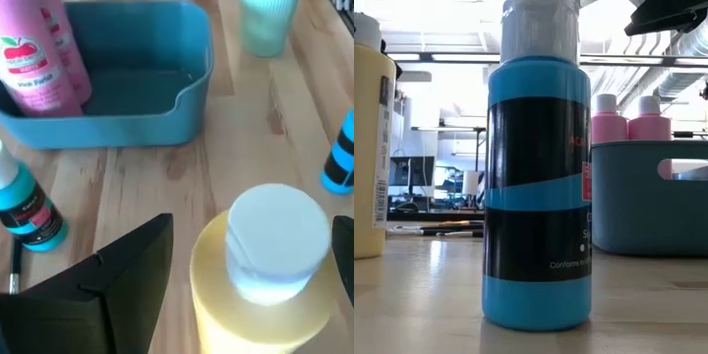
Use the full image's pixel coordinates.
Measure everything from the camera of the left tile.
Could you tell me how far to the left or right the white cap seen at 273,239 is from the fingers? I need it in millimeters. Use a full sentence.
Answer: The arm's lateral step to align the jaws with the white cap seen at 273,239 is 2 mm to the right.
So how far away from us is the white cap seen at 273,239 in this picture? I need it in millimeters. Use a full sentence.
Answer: From the viewpoint of this photo, the white cap seen at 273,239 is 78 mm away.
